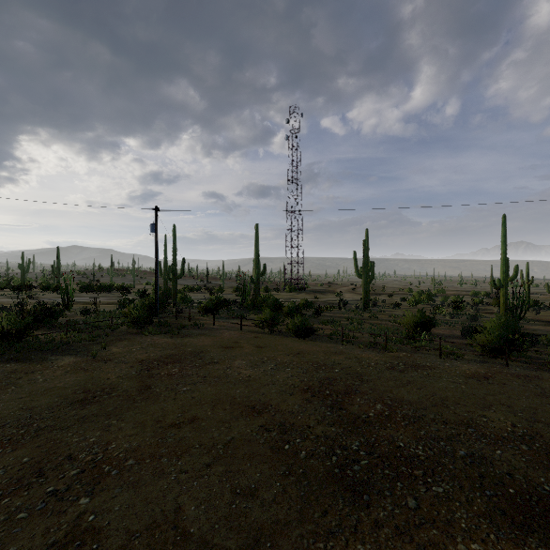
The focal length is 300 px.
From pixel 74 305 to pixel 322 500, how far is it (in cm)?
3710

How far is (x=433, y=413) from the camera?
25.6ft

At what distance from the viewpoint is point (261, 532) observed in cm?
428

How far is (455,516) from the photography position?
4506 millimetres

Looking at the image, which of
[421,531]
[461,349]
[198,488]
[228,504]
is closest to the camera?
[421,531]

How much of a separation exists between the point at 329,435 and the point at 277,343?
10.4m

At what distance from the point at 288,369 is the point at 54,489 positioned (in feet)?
25.7

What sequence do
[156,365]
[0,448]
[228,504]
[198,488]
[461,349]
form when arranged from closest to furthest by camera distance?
[228,504], [198,488], [0,448], [156,365], [461,349]

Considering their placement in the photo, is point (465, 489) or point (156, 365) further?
point (156, 365)

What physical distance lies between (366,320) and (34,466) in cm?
2550

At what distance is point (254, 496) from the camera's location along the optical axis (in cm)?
498

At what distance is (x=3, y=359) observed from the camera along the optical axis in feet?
43.4

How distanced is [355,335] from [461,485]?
45.3ft

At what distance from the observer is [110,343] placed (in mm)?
16508

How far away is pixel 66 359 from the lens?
43.7 feet

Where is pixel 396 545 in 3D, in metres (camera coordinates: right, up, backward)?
(1.66, -3.72, -4.04)

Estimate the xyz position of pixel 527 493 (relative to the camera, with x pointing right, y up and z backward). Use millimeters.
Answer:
(4292, -3744, -4973)

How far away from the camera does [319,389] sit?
9529 mm

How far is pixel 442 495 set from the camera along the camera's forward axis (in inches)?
195

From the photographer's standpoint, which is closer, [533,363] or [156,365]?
[156,365]

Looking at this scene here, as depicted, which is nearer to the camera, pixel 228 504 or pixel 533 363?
pixel 228 504

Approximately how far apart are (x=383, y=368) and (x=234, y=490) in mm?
8807

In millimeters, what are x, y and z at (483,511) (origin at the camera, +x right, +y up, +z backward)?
(3264, -3713, -4582)
